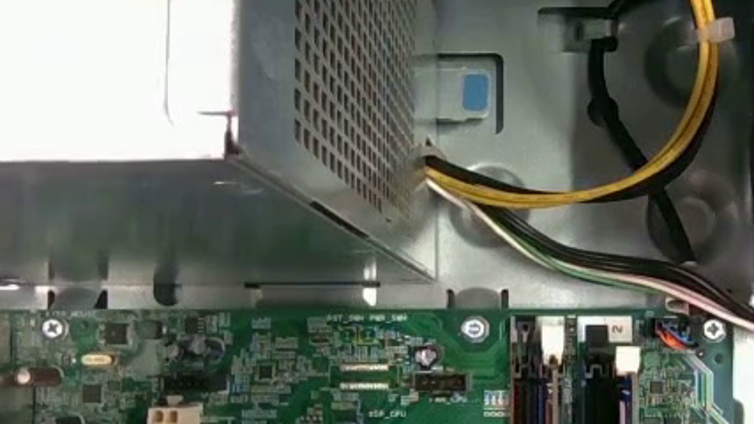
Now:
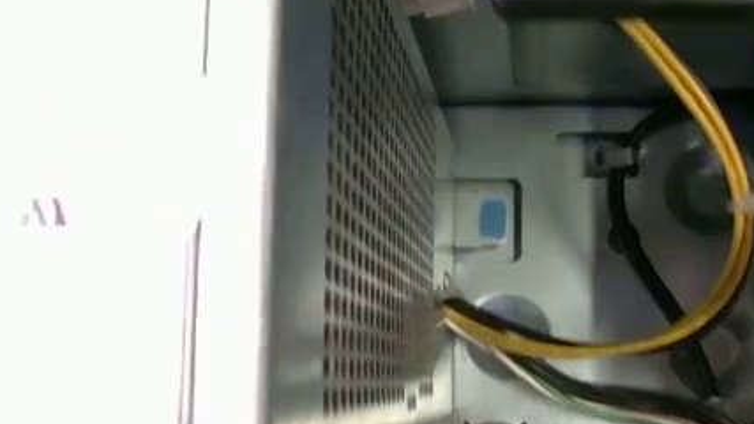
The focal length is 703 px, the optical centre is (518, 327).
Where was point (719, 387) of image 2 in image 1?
[695, 254]
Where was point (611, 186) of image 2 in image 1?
[591, 60]
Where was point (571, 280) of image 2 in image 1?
[550, 151]
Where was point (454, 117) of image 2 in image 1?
out of view
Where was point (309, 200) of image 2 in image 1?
out of view
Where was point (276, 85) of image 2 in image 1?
out of view
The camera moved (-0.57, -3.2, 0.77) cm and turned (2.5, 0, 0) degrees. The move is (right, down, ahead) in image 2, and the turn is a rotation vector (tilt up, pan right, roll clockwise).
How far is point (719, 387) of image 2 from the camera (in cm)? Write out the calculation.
Same point in image 1: (695, 254)
Lens distortion: small
Without the rotation = (695, 254) rotated by (-2.5, 0, 0) degrees = (694, 285)
Parallax in y = 285 - 387 = -102 px
Pixels from centre = 285 - 327 = -42 px
Depth = (focal length * move down - pixels from centre * move ahead) / parallax = (703 * (-3.2) - (-42) * 0.77) / (-102) = (-2249.6 - (-32.34)) / (-102) = -2217.26 / (-102) = 21.7 cm
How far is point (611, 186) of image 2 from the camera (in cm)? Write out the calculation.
Same point in image 1: (591, 60)
Lens distortion: small
Without the rotation = (591, 60) rotated by (-2.5, 0, 0) degrees = (590, 95)
Parallax in y = 95 - 186 = -91 px
Pixels from centre = 95 - 327 = -232 px
Depth = (focal length * move down - pixels from centre * move ahead) / parallax = (703 * (-3.2) - (-232) * 0.77) / (-91) = (-2249.6 - (-178.64)) / (-91) = -2070.96 / (-91) = 22.8 cm
